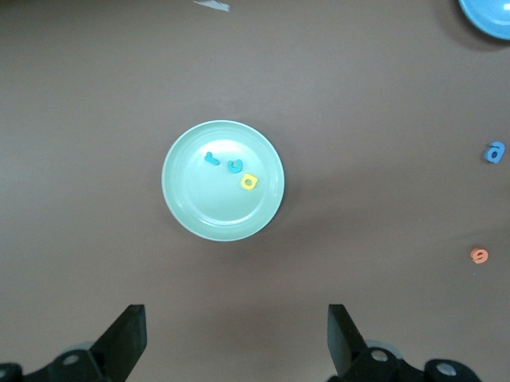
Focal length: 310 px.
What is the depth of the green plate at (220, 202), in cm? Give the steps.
Real size ~ 19.7 cm
Opposite edges: (162, 180), (284, 180)
Size in the image = 284 - 162 = 122 px
Distance = focal length * real size / size in the image = 310 * 19.7 / 122 = 50.1 cm
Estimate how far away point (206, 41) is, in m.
0.48
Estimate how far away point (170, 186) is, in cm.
50.7
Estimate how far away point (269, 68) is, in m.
0.49
